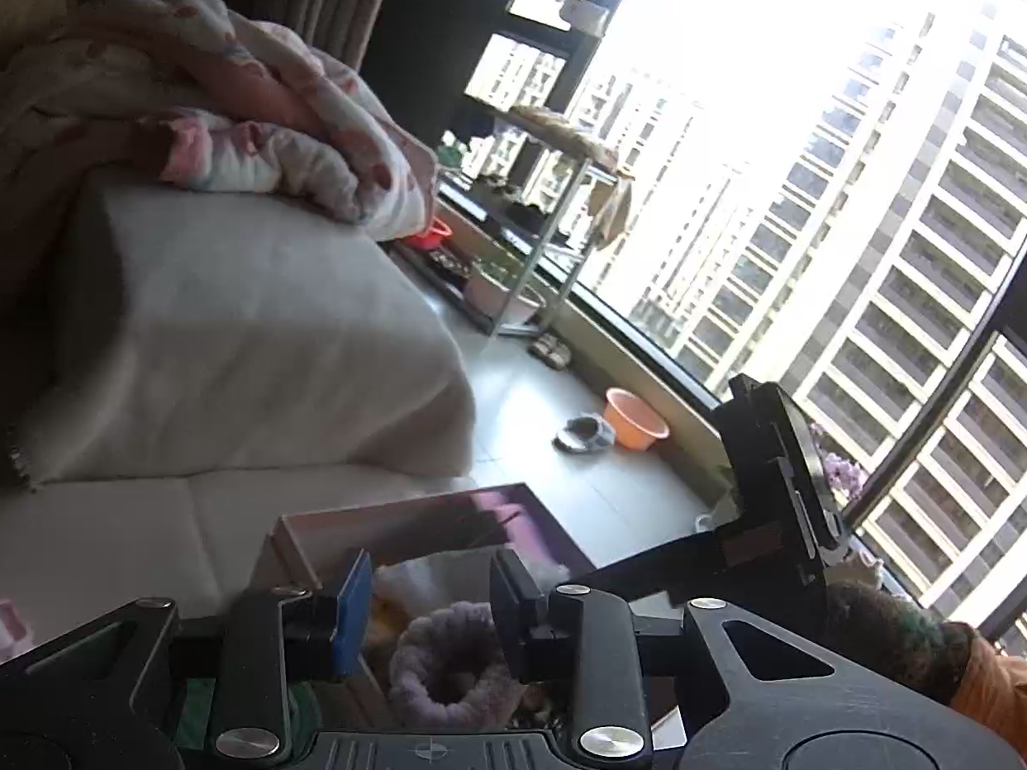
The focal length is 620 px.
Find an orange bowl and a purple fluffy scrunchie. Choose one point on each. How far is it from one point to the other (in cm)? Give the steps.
Orange bowl: pixel (634, 422), depth ≈ 199.4 cm
Purple fluffy scrunchie: pixel (451, 679), depth ≈ 26.9 cm
Difference in the image plane ≈ 68.6 cm
Depth difference = 199.4 − 26.9 = 172.5 cm
Distance = √(difference in the image plane² + depth difference²) = √(68.6² + 172.5²) = 185.6 cm
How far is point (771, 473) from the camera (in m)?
0.224
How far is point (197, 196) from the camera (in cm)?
41.8
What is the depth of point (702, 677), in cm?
7.6
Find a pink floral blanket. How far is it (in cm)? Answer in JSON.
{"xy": [167, 83], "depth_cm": 44.3}
